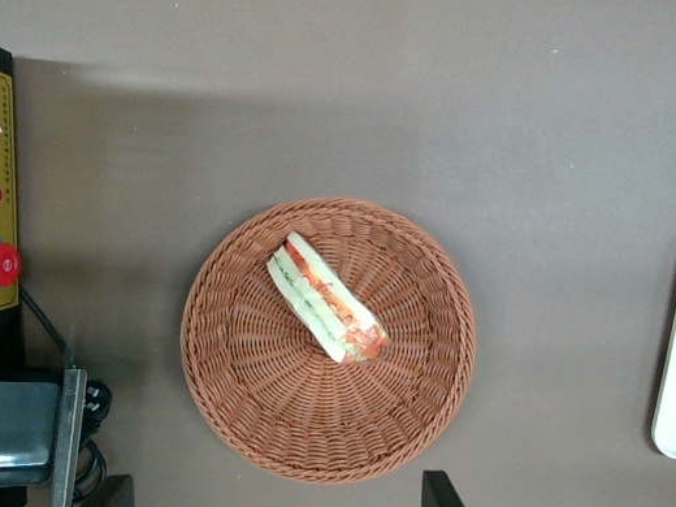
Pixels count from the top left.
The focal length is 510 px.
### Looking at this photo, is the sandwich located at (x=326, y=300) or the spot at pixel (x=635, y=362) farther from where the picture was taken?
The spot at pixel (x=635, y=362)

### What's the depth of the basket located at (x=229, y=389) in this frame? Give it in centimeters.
Approx. 50.0 centimeters

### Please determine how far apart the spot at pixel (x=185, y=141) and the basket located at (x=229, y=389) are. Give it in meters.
Approx. 0.251 meters

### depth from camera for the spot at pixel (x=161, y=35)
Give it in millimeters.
Approx. 500 millimeters

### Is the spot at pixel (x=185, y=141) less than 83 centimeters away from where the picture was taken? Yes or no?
Yes

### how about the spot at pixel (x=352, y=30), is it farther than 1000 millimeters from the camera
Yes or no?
No

